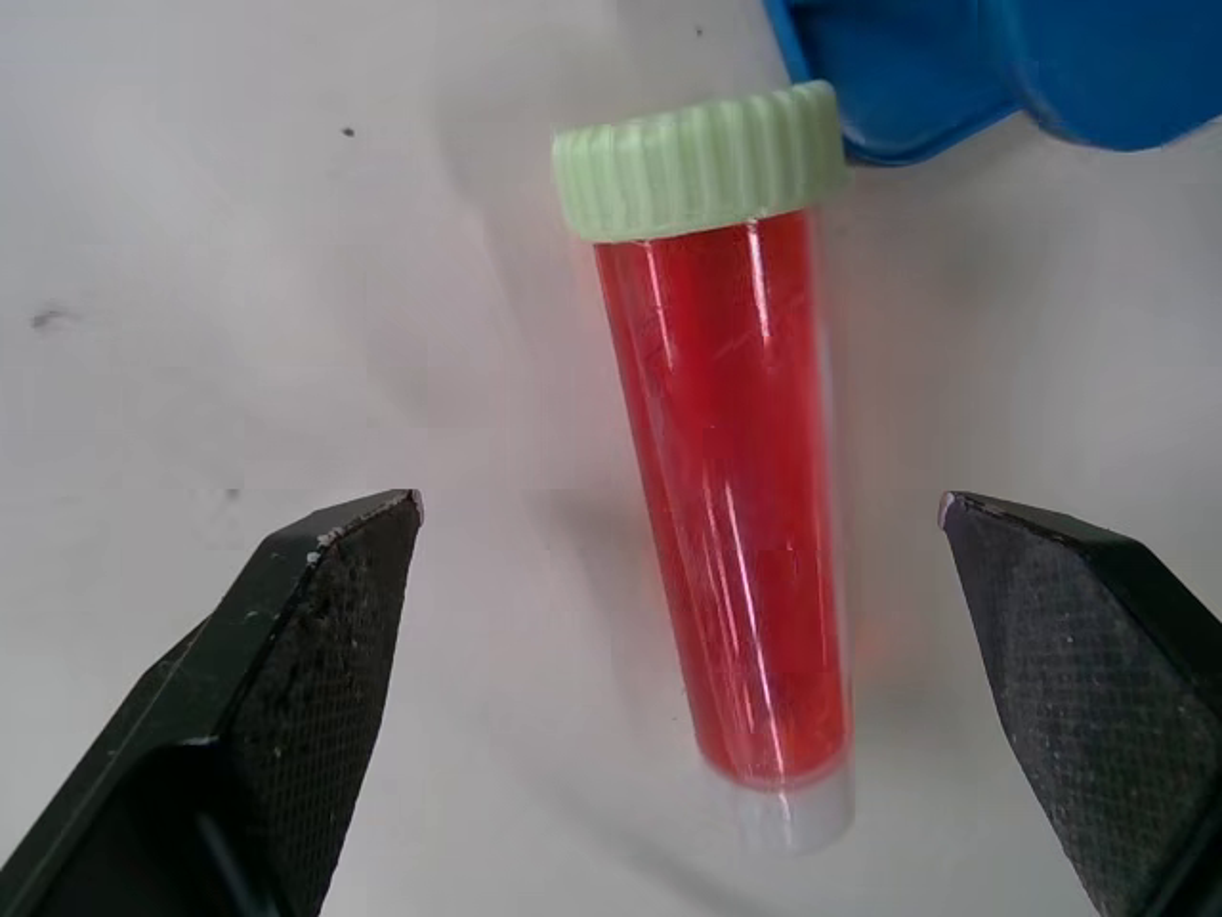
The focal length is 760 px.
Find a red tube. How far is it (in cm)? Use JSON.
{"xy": [711, 310], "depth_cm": 9.3}
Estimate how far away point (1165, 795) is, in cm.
6.1
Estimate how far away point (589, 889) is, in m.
0.15
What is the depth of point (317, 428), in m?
0.11
